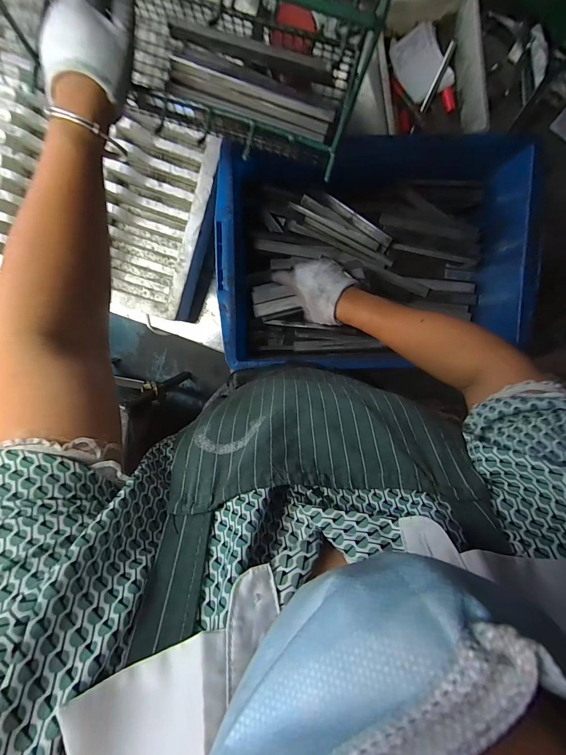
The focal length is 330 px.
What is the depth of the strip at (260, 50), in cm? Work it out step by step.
Edges: (169, 31), (332, 75)
Actual size ≈ 18.3 cm
Apparent size = √((332 - 169)² + (75 - 31)²) = 169 px
Distance from the camera = focal length · actual size / apparent size = 330 · 18.3 / 169 = 35.7 cm
